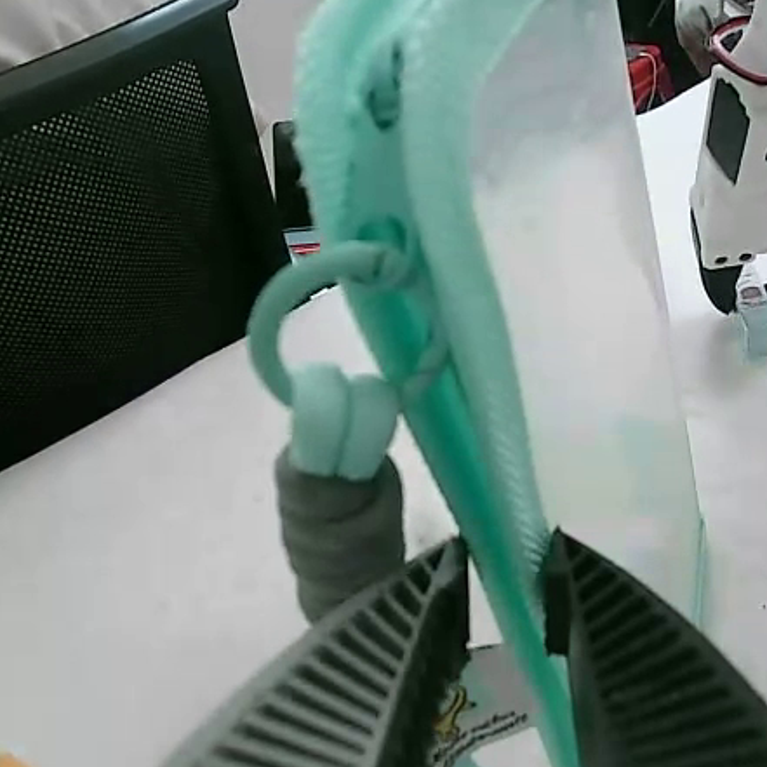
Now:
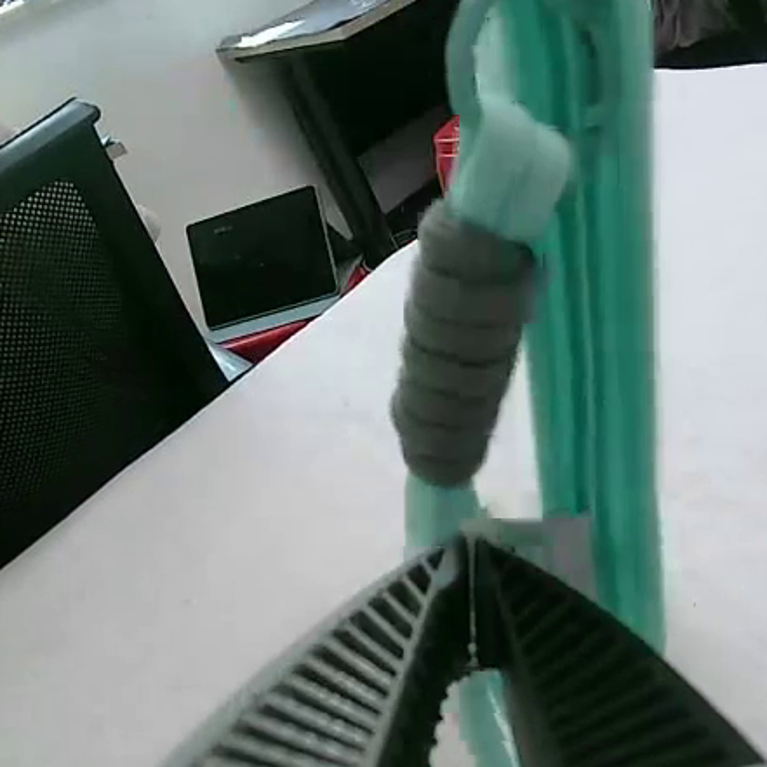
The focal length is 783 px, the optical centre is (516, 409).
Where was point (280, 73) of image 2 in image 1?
out of view
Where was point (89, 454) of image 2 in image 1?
[162, 335]
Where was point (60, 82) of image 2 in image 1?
out of view
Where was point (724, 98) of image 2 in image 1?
out of view
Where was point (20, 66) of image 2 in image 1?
out of view
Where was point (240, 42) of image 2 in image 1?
out of view
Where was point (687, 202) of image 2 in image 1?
out of view
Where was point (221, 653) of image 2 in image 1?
[288, 557]
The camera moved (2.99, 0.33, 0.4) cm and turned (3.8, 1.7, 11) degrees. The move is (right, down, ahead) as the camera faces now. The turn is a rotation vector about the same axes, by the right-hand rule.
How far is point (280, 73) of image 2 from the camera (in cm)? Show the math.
Match in image 1: out of view, so can't triangulate
Estimated depth ~ 233.2 cm
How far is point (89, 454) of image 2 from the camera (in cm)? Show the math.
Match in image 1: (162, 335)
Lens distortion: small
Without the rotation = (162, 335) rotated by (-3.8, -1.7, -11) degrees = (131, 458)
Disparity in x = 131 - 89 = 42 px
Pixels from centre = 131 - 516 = -385 px
Depth = (focal length * move right - pixels from centre * move ahead) / disparity = (783 * 2.99 - (-385) * 0.4) / 42 = (2341.17 - (-154)) / 42 = 2495.17 / 42 = 59.4 cm
